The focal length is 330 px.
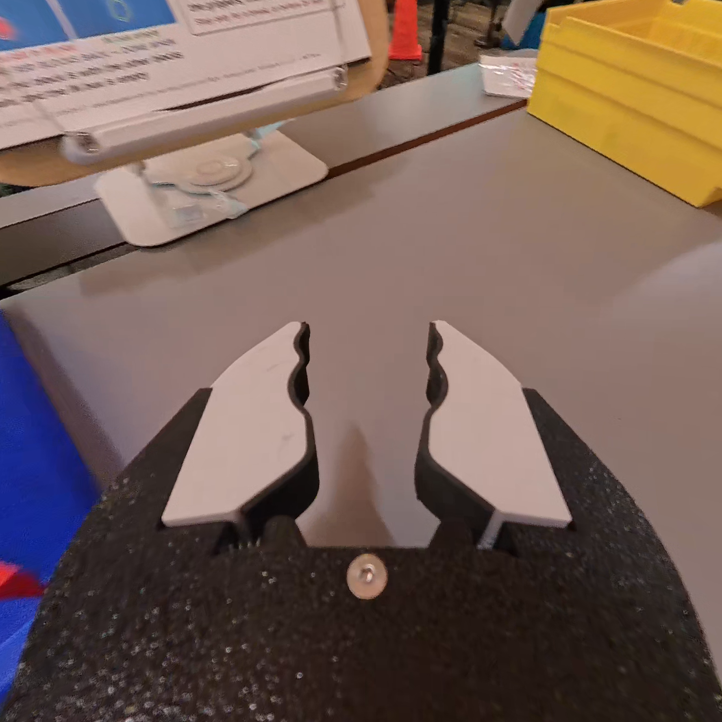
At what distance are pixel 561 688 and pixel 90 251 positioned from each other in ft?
1.356

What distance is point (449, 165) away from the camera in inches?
15.05

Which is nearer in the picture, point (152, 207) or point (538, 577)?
point (538, 577)

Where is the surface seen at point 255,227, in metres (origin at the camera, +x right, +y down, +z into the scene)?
(-0.105, -0.135, 0.328)

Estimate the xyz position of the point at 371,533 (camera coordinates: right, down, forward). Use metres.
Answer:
(0.006, 0.093, 0.180)

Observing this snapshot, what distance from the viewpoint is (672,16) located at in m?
0.412

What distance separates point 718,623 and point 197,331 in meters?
0.347

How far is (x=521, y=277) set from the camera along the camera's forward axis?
280 millimetres

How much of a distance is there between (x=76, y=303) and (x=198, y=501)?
30.6cm

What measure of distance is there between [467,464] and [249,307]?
0.240 metres

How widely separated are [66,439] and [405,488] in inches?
8.18

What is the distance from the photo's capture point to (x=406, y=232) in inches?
12.49

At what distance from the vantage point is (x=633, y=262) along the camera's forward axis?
28.6 cm

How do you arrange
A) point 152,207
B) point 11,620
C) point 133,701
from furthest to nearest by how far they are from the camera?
point 152,207, point 11,620, point 133,701

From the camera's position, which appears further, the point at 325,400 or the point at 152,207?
the point at 152,207

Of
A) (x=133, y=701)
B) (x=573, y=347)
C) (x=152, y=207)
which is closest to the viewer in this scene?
(x=133, y=701)

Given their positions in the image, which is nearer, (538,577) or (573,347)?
(538,577)

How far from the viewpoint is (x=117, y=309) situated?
0.273 metres

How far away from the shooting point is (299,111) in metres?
0.270

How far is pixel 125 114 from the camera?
0.707ft

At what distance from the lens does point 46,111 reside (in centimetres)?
19.9

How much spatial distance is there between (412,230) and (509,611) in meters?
0.320

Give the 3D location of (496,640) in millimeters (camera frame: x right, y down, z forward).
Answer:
(18, 36, 43)
